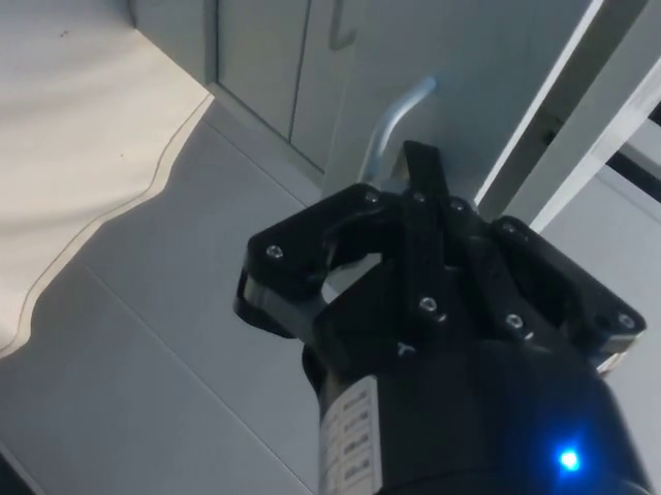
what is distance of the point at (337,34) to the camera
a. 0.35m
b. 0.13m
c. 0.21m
a.
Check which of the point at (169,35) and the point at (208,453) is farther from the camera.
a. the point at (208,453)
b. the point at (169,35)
a.
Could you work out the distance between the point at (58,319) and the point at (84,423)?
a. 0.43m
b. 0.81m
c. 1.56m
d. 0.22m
d.
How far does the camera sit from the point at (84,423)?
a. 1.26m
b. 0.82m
a.
